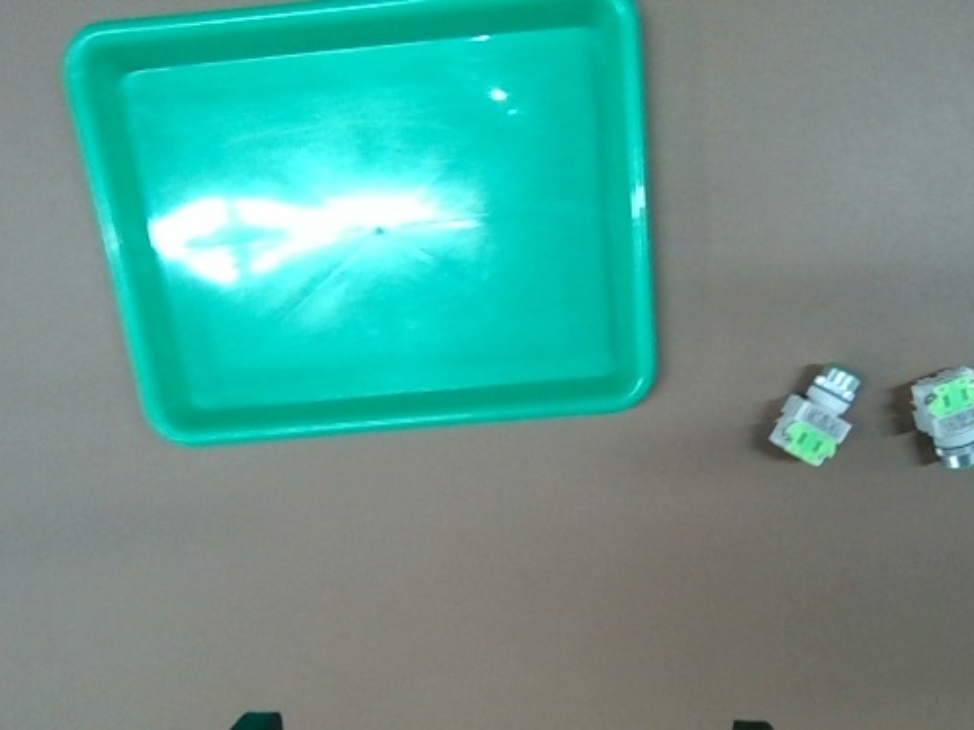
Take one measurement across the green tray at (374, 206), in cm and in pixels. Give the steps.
Physical span ~ 33.5 cm
Edges: (105, 235), (645, 192)
Apparent span = sqrt((645 - 105)**2 + (235 - 192)**2) = 542 px
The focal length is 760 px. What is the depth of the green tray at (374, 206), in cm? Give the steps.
Distance = focal length * physical span / apparent span = 760 * 33.5 / 542 = 47.0 cm
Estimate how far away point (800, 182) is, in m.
0.478
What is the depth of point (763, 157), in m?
0.474
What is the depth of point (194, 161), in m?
0.475
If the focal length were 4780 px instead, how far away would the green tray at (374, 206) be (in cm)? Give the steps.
Distance = focal length * physical span / apparent span = 4780 * 33.5 / 542 = 295.4 cm
